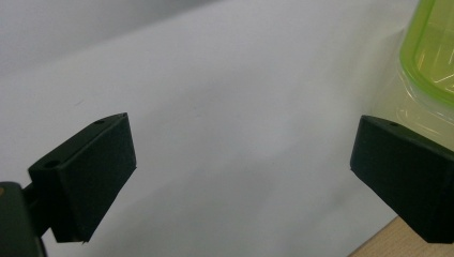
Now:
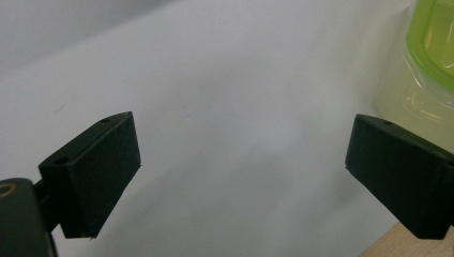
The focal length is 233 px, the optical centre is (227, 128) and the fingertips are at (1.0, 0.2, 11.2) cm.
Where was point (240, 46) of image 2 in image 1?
[249, 55]
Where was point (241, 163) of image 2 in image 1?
[244, 162]
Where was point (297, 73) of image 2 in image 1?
[300, 82]
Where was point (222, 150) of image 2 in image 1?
[226, 150]
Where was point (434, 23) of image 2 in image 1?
[425, 45]
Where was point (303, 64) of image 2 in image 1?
[306, 75]
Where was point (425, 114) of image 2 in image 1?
[419, 126]
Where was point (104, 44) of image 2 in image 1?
[121, 47]
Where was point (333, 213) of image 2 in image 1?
[329, 213]
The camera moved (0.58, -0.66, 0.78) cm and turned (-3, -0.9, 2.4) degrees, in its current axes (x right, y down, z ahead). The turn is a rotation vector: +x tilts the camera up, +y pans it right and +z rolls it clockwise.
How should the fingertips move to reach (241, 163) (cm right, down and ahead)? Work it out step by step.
In image 1: (244, 162)
Lens distortion: small
Without the rotation = (244, 162) rotated by (3, 0.9, -2.4) degrees = (249, 149)
Shift in y = 149 - 163 = -14 px
Pixels from centre = 149 - 128 = 21 px
Depth = (focal length * move down - pixels from centre * move ahead) / shift = (233 * (-0.66) - 21 * 0.78) / (-14) = (-153.78 - 16.38) / (-14) = -170.16 / (-14) = 12.2 cm
Right of the camera = (x - centre x) * depth / focal length = (241 - 227) * 12.2 / 233 = 0.7 cm
Down from the camera = (y - centre y) * depth / focal length = (163 - 128) * 12.2 / 233 = 1.8 cm
Offset = (right, down, depth) - fingertips = (0.7, 1.8, 12.2) - (1.0, 0.2, 11.2) = (-0.3, 1.6, 1.0) cm
Between the fingers? no
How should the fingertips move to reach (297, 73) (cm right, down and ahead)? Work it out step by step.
In image 1: (300, 82)
Lens distortion: small
Without the rotation = (300, 82) rotated by (3, 0.9, -2.4) degrees = (303, 66)
Shift in y = 66 - 73 = -7 px, too small to triangulate
Depth ~ 15.6 cm
Right of the camera = (x - centre x) * depth / focal length = (297 - 227) * 15.6 / 233 = 4.7 cm
Down from the camera = (y - centre y) * depth / focal length = (73 - 128) * 15.6 / 233 = -3.7 cm
Offset = (right, down, depth) - fingertips = (4.7, -3.7, 15.6) - (1.0, 0.2, 11.2) = (3.7, -3.9, 4.4) cm
Between the fingers? no
